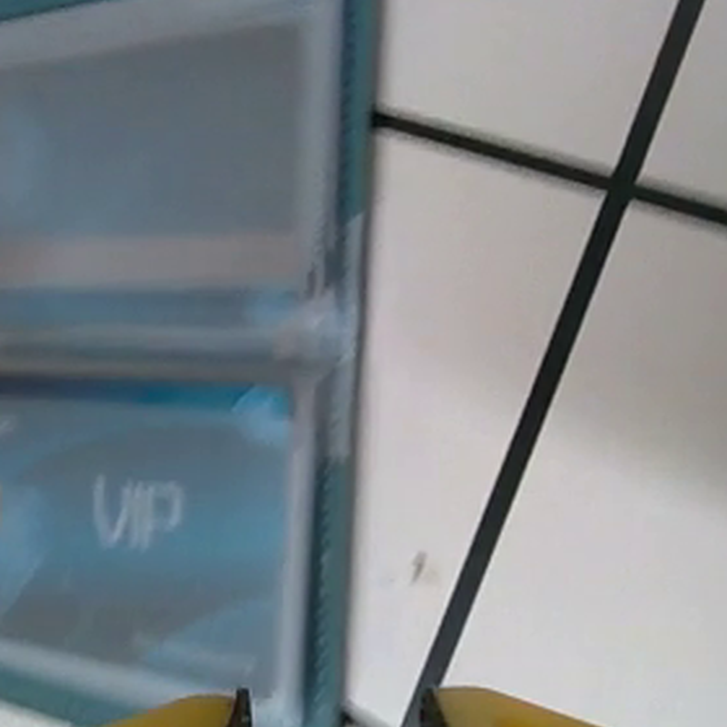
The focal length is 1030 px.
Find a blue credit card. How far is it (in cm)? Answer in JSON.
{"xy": [115, 517], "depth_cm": 19.4}
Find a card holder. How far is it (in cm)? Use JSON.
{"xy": [154, 266], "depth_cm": 20.3}
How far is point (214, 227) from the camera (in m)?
0.196
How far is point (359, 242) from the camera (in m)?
0.182
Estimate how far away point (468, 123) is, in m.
0.174
